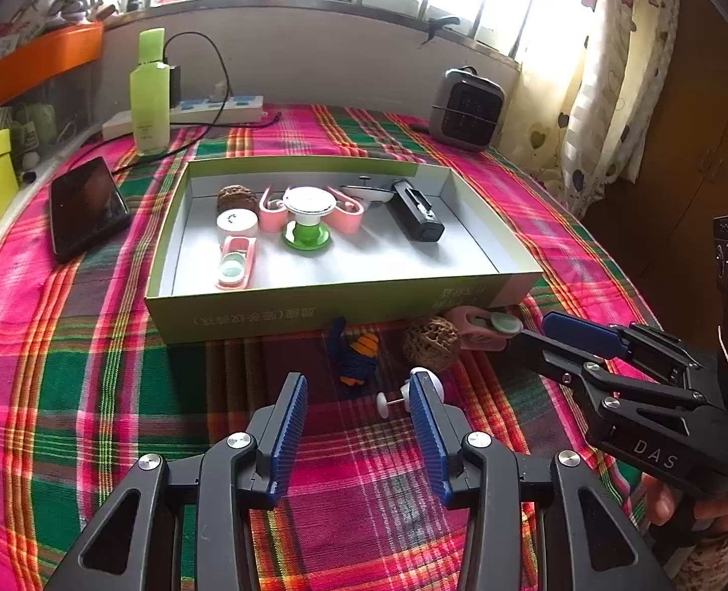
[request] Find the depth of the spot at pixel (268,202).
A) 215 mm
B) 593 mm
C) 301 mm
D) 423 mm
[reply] A
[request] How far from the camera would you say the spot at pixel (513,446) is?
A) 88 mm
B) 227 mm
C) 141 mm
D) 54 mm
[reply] C
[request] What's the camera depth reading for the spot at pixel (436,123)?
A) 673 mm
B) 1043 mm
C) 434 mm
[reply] C
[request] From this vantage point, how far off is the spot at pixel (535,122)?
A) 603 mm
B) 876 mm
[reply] A
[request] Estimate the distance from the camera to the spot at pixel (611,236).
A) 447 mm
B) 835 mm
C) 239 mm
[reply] B
